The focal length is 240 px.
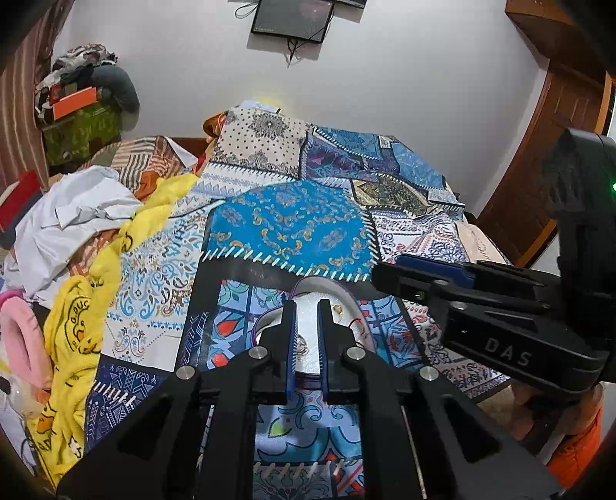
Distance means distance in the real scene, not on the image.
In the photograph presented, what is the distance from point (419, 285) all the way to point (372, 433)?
8.9cm

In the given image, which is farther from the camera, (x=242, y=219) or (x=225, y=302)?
(x=242, y=219)

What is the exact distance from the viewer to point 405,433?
0.042 meters

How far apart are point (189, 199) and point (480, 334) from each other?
45.1 cm

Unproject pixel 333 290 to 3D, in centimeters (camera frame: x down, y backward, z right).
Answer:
(3.9, -21.7, 2.3)

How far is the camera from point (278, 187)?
0.357 m

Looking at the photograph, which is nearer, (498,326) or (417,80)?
(498,326)

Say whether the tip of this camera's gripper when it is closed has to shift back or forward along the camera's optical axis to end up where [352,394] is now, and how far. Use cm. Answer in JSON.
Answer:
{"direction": "back", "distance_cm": 6.6}

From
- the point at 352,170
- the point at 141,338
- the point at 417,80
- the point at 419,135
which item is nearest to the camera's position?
the point at 141,338

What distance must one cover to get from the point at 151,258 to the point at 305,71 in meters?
1.362

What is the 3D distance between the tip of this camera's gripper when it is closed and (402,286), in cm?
5.5

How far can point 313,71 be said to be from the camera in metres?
1.093

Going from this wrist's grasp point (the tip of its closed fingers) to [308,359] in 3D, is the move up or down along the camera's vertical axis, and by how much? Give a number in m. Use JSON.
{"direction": "down", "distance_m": 0.050}

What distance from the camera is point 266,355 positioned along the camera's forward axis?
0.077 metres

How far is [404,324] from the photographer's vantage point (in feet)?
0.713

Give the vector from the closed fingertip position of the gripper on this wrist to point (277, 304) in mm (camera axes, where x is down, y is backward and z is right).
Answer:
(19, -90, -30)

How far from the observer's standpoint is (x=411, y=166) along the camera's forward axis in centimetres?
73.0

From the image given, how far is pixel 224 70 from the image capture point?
1019 mm

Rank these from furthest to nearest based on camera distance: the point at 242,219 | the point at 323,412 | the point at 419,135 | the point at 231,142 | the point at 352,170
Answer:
the point at 419,135
the point at 352,170
the point at 231,142
the point at 242,219
the point at 323,412

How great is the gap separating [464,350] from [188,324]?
0.213m

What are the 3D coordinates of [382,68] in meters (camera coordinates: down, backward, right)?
(-1.096, -1.079, 0.450)

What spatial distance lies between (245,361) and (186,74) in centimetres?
156.7

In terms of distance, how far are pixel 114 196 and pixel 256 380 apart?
70.8cm

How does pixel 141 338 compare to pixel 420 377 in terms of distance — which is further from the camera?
pixel 141 338

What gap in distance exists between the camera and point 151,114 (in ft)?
3.595

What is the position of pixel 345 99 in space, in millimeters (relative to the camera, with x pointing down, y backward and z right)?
(-918, -1233, 227)

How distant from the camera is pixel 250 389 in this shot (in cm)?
6.3
